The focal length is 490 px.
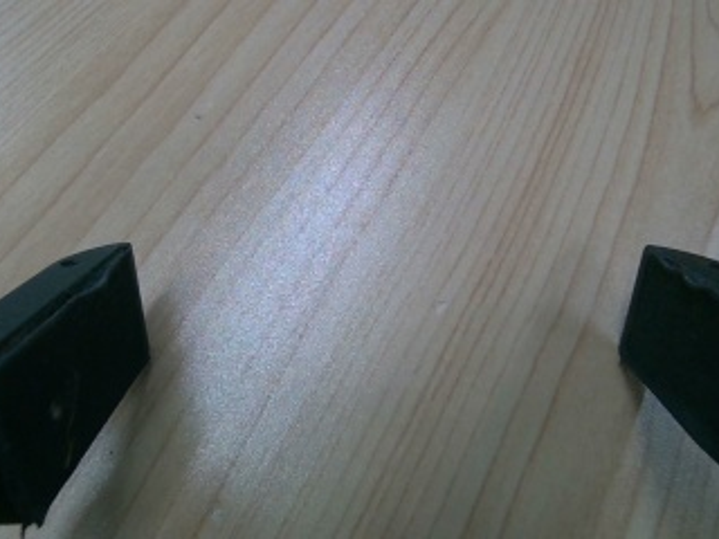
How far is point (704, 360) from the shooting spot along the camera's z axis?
7.2cm

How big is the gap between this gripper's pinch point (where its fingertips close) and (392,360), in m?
0.02

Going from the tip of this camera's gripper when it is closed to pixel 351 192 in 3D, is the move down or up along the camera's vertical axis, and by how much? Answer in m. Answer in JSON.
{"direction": "up", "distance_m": 0.024}

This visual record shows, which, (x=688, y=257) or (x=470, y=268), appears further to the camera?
(x=470, y=268)

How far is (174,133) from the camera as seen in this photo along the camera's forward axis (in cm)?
11.3

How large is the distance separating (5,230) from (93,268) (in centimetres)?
4.7

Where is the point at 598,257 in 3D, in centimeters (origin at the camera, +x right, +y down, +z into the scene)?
(5.2, -0.3, 10.5)

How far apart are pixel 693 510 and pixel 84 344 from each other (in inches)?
4.16

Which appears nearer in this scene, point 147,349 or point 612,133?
point 147,349

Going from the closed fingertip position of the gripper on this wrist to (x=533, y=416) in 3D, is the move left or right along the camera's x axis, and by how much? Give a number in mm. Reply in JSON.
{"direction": "right", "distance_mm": 24}

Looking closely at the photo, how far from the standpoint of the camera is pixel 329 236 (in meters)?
0.10

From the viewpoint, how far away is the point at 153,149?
111 millimetres

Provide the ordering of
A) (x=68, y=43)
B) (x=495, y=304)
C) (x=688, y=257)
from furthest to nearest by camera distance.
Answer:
1. (x=68, y=43)
2. (x=495, y=304)
3. (x=688, y=257)

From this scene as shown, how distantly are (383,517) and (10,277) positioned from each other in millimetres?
88

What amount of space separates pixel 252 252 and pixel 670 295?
0.08 m

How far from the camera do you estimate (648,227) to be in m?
0.11

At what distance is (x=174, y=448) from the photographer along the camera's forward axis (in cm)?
8.8

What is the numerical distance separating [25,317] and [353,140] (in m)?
0.08

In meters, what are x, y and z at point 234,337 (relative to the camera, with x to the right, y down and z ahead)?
(-0.025, 0.014, 0.096)

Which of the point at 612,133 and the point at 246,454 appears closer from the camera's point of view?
the point at 246,454

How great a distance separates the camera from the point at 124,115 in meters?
0.12

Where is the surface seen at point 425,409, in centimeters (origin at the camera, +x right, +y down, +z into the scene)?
(1.2, 2.7, 9.2)

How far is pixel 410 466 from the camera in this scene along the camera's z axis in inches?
3.48

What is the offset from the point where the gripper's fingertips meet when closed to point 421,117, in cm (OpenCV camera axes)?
(0.6, -4.3, 0.5)

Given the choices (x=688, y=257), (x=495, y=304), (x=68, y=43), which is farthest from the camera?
(x=68, y=43)

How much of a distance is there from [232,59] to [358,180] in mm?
48

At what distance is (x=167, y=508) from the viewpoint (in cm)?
8.4
